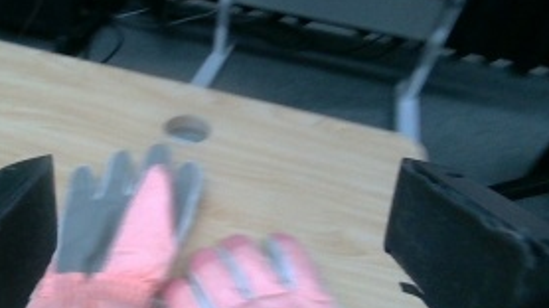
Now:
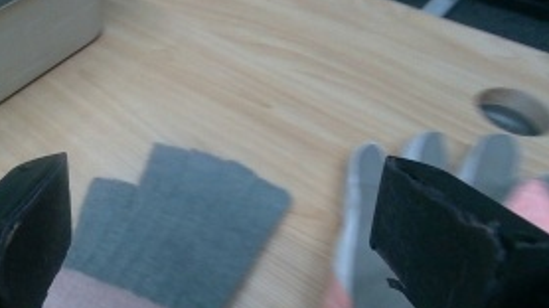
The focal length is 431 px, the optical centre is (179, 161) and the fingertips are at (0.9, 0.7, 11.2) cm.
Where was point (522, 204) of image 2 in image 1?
[149, 180]
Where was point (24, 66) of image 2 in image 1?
out of view
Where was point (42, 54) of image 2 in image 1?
out of view
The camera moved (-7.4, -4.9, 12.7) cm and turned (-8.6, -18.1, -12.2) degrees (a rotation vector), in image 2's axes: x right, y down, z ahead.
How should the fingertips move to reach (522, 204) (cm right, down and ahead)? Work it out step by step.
Same point in image 1: (149, 180)
Lens distortion: small
Without the rotation = (149, 180) rotated by (8.6, 18.1, 12.2) degrees = (290, 123)
Shift in x = 290 - 522 = -232 px
Pixels from centre = 290 - 179 = 111 px
Depth = (focal length × move right - pixels from centre × move ahead) / shift = (431 × (-7.4) - 111 × 12.7) / (-232) = (-3189.4 - 1409.7) / (-232) = -4599.1 / (-232) = 19.8 cm
Right of the camera ≈ 16.0 cm
Down from the camera ≈ 2.0 cm
From the fingertips = (right, down, depth) - fingertips = (16.0, 2.0, 19.8) - (0.9, 0.7, 11.2) = (15.1, 1.3, 8.6) cm
Between the fingers? no
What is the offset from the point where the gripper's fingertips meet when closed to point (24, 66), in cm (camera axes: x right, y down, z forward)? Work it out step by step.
Same point in image 1: out of view, so can't triangulate
Estimated depth ≈ 31.9 cm
Right of the camera = (x - centre x) × depth / focal length = (24 - 179) × 31.9 / 431 = -11.5 cm
Down from the camera = (y - centre y) × depth / focal length = (66 - 161) × 31.9 / 431 = -7.0 cm
From the fingertips = (right, down, depth) - fingertips = (-11.5, -7.0, 31.9) - (0.9, 0.7, 11.2) = (-12.4, -7.7, 20.7) cm
Between the fingers? no
